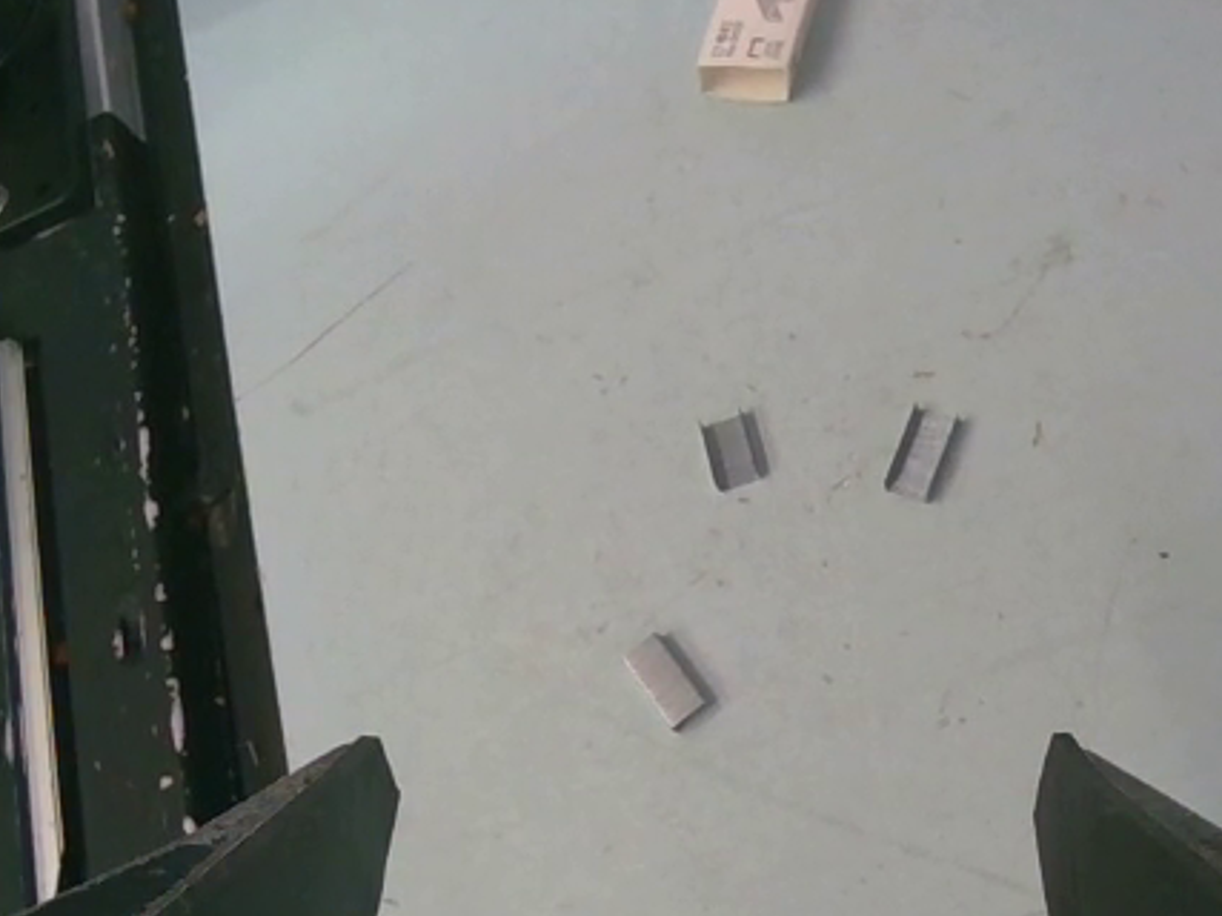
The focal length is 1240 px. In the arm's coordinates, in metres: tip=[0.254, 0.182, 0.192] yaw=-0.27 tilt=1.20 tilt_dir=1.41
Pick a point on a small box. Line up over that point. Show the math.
Small box: pixel (776, 41)
Where the gripper would land: (897, 901)
Offset right in the image ≈ -0.024 m
Offset up in the image ≈ 0.257 m
Image right, in the arm's axes = (cos(yaw), sin(yaw)) = (cos(-0.27), sin(-0.27)) = (0.964, -0.267)
Image up, in the arm's axes = (-sin(yaw), cos(yaw)) = (0.267, 0.964)
Move = offset right × image right + offset up × image up = -0.024 × (0.964, -0.267) + 0.257 × (0.267, 0.964) = (0.045, 0.254) m
Target = tip + move = (0.254, 0.182) + (0.045, 0.254) = (0.299, 0.436) m
Distance to move = √(0.045² + 0.254²) = 0.258 m
Already lined up (within 0.02 m)? 0.258 ≥ 0.02, so no
